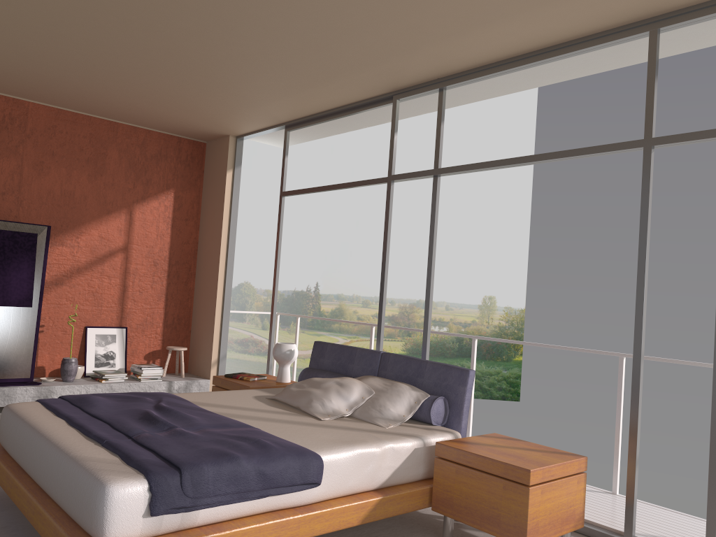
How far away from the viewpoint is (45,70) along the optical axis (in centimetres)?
548

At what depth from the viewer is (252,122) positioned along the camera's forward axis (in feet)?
22.1

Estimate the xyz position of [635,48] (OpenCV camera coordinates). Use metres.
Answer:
(1.87, -1.48, 4.19)

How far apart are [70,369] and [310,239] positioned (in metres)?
18.1

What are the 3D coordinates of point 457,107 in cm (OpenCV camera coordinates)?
(396, -641, 2467)

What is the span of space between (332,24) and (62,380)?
15.0 feet

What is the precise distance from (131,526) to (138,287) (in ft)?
16.7

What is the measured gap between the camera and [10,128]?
634 cm

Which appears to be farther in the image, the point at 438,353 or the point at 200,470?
the point at 438,353

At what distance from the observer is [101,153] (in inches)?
273

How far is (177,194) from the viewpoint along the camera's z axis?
24.7 ft

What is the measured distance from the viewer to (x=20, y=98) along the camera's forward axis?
6.40 meters

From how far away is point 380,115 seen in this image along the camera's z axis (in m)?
6.14

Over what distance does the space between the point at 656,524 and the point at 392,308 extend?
20400 millimetres

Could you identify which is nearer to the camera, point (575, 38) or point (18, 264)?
point (575, 38)

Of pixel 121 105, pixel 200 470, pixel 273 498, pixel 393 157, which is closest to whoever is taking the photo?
pixel 200 470

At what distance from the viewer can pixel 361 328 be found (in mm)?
24197

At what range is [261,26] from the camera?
13.9ft

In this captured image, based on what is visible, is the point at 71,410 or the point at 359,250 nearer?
the point at 71,410

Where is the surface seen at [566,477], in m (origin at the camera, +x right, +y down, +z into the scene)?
(1.12, 1.12, 3.32)

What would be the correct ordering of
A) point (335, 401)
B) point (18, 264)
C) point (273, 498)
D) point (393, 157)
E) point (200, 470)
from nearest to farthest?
point (200, 470) → point (273, 498) → point (335, 401) → point (393, 157) → point (18, 264)

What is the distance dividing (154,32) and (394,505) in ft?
11.8

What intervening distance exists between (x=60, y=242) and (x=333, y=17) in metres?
4.25
